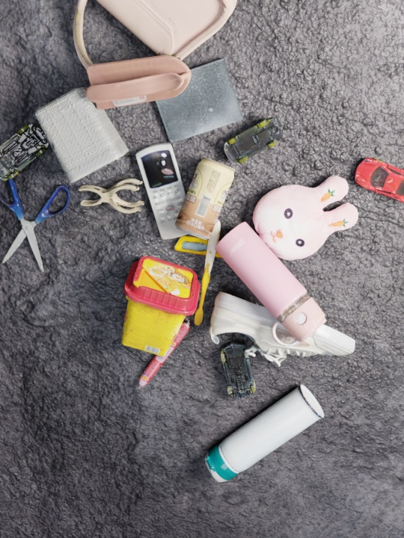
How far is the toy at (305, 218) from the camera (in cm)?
107.2
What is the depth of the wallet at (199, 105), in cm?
103.0
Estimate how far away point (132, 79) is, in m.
0.919
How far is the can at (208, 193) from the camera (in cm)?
104.8
